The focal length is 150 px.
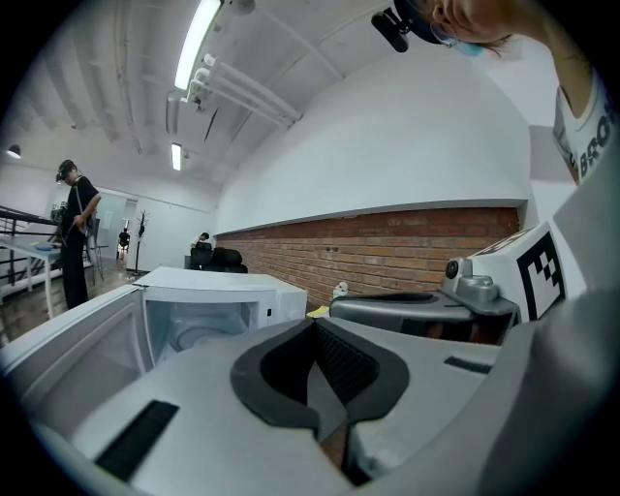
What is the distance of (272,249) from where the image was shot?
1.655m

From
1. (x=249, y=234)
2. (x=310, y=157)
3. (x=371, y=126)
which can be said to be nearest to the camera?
(x=371, y=126)

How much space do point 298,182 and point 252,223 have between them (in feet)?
3.061

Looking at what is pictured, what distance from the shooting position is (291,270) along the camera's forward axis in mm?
1366

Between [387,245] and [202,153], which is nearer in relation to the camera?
[387,245]

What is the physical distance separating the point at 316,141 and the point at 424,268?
4.352 ft

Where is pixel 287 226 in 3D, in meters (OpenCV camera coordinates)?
(-0.253, -0.205, 1.519)

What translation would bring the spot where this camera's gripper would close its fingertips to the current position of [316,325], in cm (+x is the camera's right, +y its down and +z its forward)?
(-0.4, 0.5, -1.0)

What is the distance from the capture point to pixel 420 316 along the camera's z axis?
0.085 meters

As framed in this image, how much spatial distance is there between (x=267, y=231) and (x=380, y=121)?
1.593m

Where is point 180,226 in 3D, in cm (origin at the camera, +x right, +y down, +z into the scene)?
(-385.6, -57.6, 347.0)

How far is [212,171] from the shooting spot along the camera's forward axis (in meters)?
3.474

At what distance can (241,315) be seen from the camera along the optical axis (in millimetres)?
497

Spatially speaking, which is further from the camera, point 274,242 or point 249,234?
point 249,234

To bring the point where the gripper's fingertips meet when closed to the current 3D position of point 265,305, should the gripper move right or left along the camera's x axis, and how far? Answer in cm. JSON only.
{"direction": "left", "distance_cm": 13.7}

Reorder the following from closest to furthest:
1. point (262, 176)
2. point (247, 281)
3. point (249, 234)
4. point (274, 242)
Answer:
point (247, 281) → point (274, 242) → point (262, 176) → point (249, 234)

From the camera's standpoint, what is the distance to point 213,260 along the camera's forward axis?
131.4cm

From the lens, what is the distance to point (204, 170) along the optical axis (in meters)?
3.454

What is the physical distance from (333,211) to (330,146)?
587 mm

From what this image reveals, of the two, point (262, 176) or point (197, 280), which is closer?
point (197, 280)

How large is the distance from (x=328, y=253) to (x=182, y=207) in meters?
4.790

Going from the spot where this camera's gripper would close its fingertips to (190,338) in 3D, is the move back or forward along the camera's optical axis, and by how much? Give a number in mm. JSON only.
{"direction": "forward", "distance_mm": 232}

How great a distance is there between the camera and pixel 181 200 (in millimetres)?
3435

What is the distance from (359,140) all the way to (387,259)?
813mm

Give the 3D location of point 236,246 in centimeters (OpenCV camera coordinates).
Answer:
(-140.2, 1.6, 258.9)

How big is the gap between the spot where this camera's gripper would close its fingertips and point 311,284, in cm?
108.7

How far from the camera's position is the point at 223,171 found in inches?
135.78
